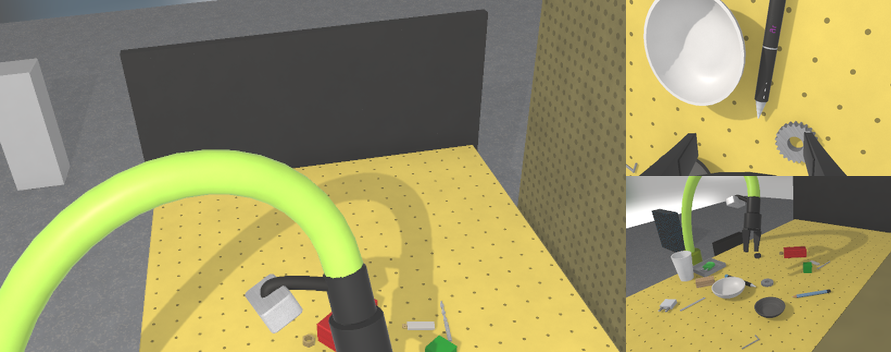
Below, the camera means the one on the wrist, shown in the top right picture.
### What is the distance between the camera and the bowl at <694, 48> (cm)? Roughly is fine. Return JSON.
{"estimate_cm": 28}

### How far should you strafe to line up with the bowl at <694, 48> (cm)? Roughly is fine. Return JSON. Count right as positive.
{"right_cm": -6}

### How far are the fingers' ends from the marker (cm)? Roughly is fine. Return JSON.
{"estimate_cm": 11}

### how far ahead along the gripper direction is the gear
Measure in cm. Roughly is fine. Return JSON.
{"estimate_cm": 10}

### What direction, left or right, puts the gripper in line with the gear? Return JSON.
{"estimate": "right"}

